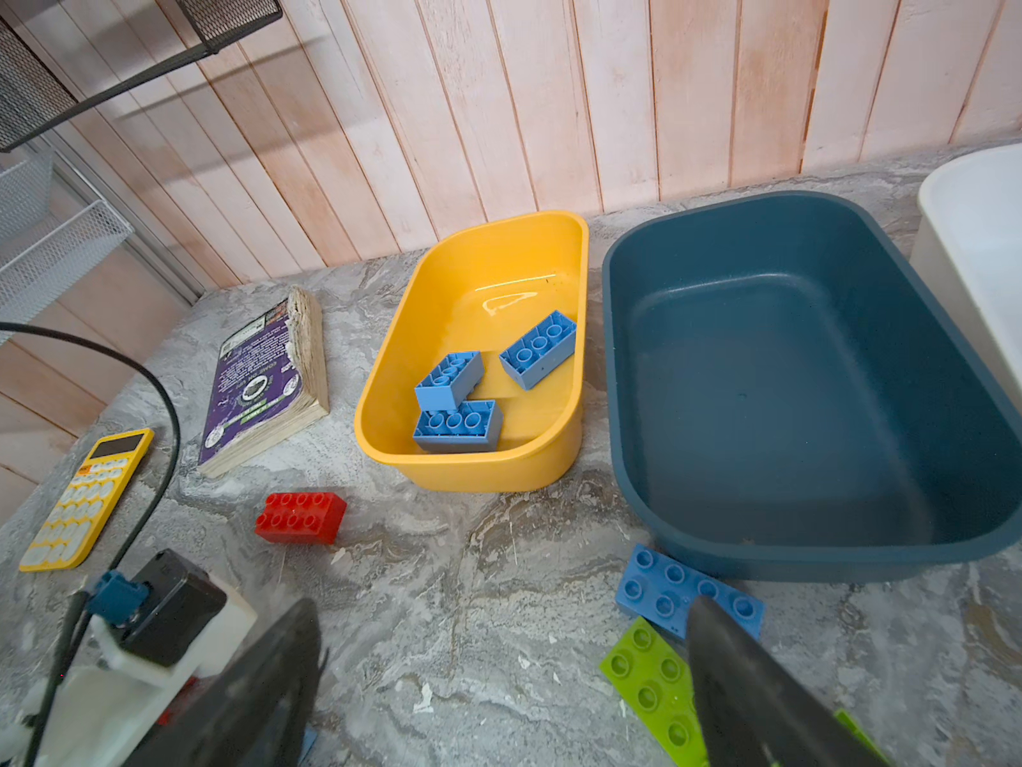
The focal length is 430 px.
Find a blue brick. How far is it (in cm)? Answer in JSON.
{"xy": [464, 429], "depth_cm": 31.7}
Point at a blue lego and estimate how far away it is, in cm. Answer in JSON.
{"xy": [448, 385], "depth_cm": 32.7}
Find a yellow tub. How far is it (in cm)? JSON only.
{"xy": [503, 273], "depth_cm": 43.9}
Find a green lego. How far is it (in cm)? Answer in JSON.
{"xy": [643, 666], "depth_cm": 20.3}
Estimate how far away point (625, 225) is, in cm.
45.3
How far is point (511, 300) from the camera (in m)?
0.430
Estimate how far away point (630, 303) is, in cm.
35.1
